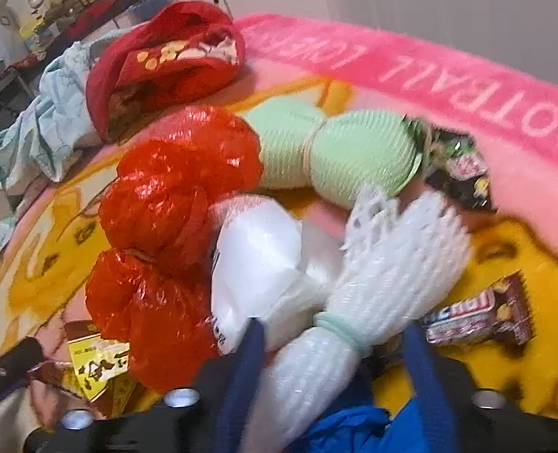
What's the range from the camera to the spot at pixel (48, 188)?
Roughly 0.462 m
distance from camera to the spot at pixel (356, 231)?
Roughly 0.141 m
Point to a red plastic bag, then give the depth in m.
(173, 236), 0.140 m
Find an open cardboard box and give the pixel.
Not visible
